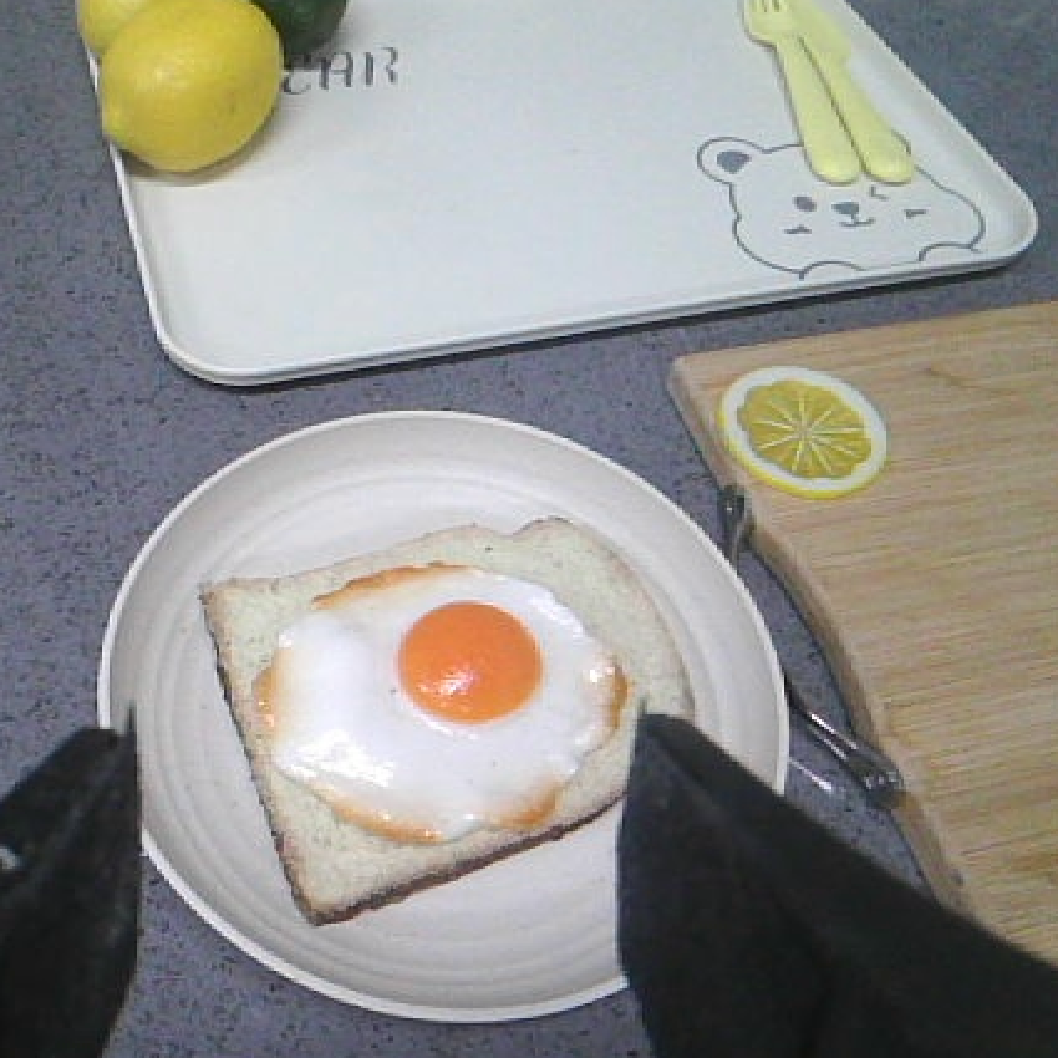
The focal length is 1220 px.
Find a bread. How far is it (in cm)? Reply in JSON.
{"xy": [342, 870], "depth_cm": 32.4}
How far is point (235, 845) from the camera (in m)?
0.340
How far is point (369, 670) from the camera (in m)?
0.352
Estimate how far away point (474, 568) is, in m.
0.378
